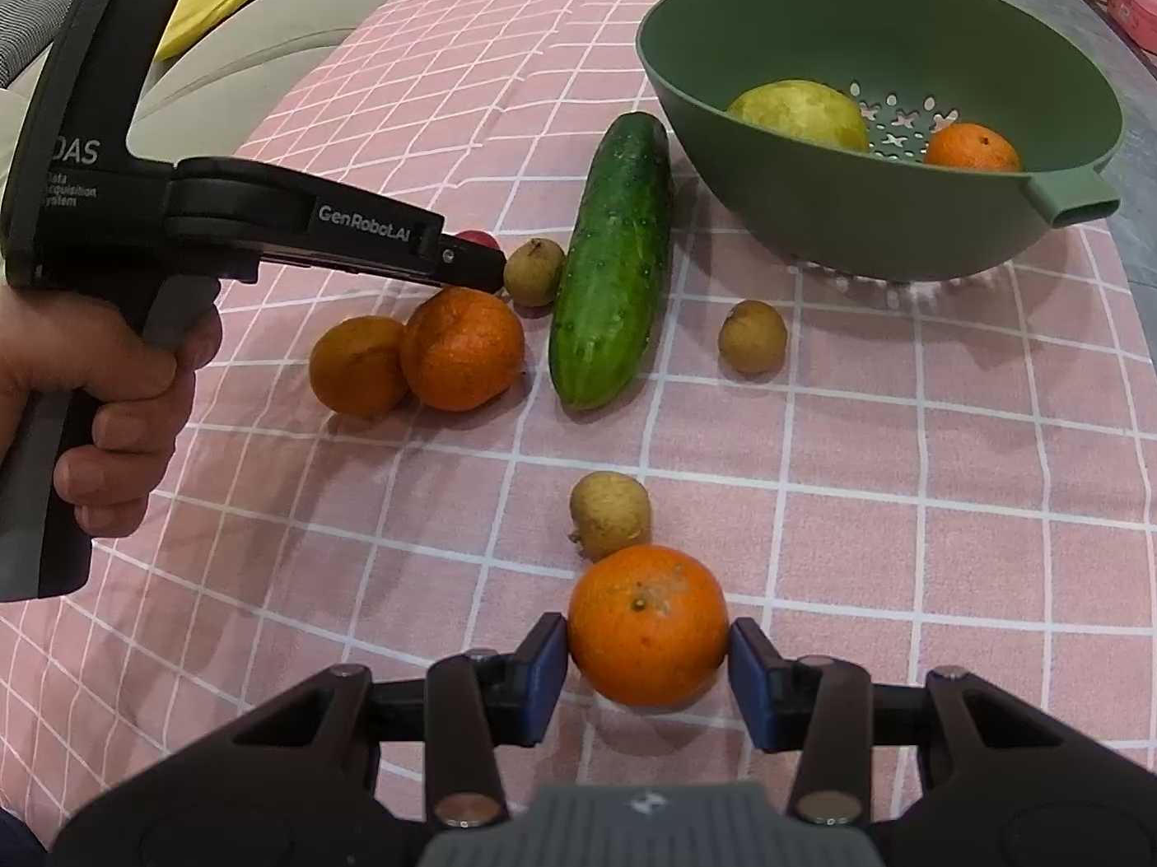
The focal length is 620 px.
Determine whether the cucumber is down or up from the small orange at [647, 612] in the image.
up

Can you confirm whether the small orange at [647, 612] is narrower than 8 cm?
yes

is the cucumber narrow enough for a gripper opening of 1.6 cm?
no

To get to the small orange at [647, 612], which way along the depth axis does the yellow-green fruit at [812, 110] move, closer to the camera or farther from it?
closer

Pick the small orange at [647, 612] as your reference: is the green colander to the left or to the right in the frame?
right

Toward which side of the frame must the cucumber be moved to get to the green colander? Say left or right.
right

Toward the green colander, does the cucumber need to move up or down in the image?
up

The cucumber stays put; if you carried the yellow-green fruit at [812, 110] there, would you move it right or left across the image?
left

